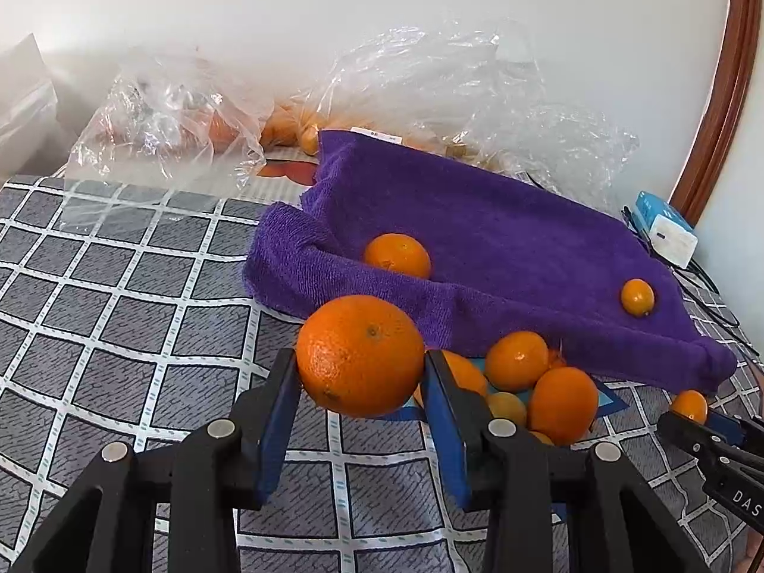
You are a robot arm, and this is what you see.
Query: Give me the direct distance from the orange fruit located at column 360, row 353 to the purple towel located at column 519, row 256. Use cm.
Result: 23.6 cm
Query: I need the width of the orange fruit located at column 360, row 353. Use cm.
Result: 3.8 cm
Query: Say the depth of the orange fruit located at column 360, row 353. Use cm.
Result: 10.0 cm
